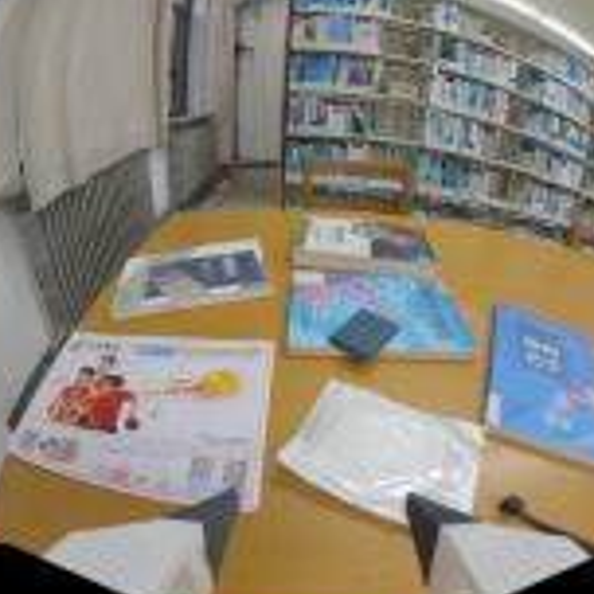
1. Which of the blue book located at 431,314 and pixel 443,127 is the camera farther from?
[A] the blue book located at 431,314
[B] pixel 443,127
B
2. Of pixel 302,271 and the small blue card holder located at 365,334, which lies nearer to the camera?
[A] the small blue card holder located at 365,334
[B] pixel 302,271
A
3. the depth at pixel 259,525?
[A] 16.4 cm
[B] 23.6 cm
B
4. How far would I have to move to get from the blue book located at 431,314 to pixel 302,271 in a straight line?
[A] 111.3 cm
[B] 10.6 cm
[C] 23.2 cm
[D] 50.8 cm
C
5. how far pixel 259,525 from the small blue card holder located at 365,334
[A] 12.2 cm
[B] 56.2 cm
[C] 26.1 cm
C
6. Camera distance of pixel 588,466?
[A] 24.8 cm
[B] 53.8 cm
A
